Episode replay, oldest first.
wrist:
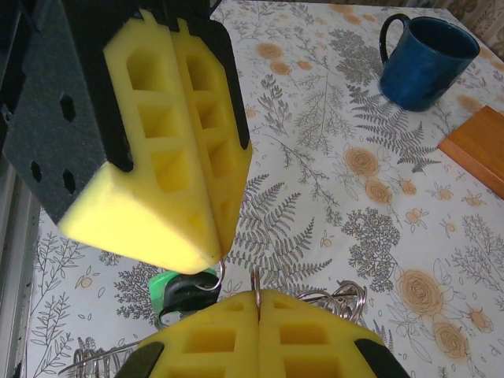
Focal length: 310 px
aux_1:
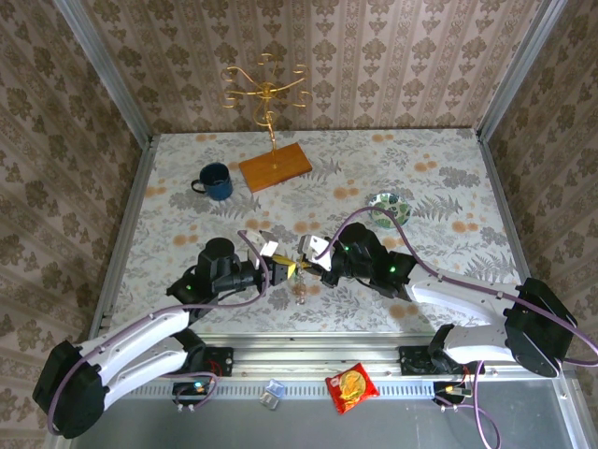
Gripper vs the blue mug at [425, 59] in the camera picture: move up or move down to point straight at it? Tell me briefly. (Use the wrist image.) Up from the camera's view.
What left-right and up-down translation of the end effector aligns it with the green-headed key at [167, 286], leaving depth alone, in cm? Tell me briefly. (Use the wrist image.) 2.9 cm to the left and 0.2 cm up, roughly.
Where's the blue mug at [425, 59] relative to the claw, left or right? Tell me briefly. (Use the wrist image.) Hmm, right.
